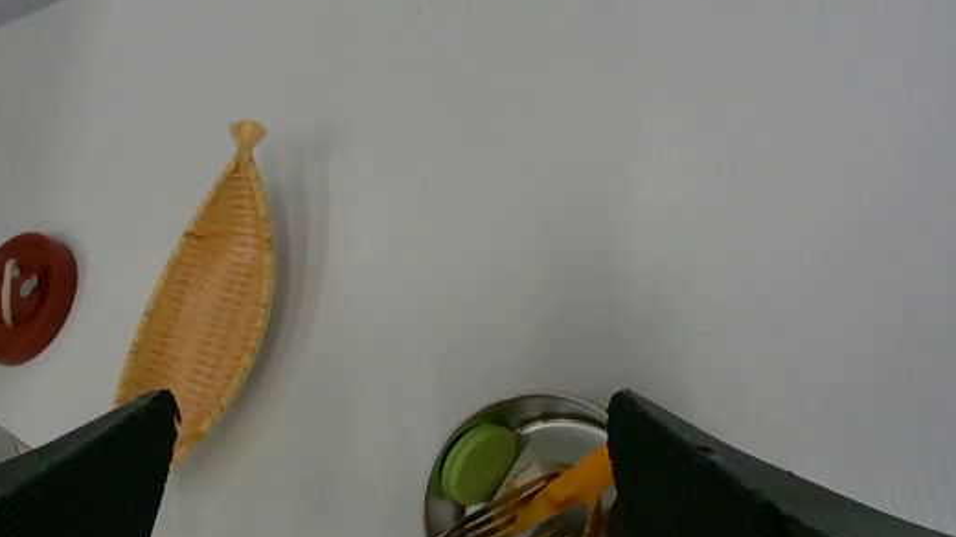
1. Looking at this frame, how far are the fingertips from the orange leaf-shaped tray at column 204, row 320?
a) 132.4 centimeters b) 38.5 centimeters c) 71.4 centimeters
b) 38.5 centimeters
